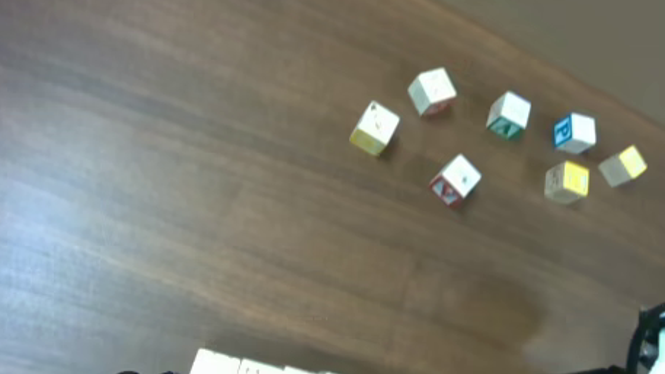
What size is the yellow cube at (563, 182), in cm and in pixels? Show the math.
True size ≈ 4.0 cm
Endpoints: (546, 182), (588, 182)
Apparent size = 588 − 546 = 42 px
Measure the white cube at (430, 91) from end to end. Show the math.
True size ≈ 3.9 cm
Endpoints: (412, 101), (450, 82)
Apparent size = √((450 − 412)² + (101 − 82)²) = 42 px
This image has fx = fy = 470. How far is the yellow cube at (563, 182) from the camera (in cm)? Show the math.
Depth = focal length × true size ÷ apparent size = 470 × 4.0 ÷ 42 = 44.8 cm
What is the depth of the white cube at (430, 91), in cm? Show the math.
Depth = focal length × true size ÷ apparent size = 470 × 3.9 ÷ 42 = 43.6 cm
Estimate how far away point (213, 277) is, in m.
0.36
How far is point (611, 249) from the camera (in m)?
0.50
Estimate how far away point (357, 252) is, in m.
0.40
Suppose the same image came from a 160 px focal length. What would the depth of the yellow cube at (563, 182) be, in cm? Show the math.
Depth = focal length × true size ÷ apparent size = 160 × 4.0 ÷ 42 = 15.2 cm
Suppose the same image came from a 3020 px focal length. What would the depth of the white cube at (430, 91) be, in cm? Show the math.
Depth = focal length × true size ÷ apparent size = 3020 × 3.9 ÷ 42 = 280.4 cm
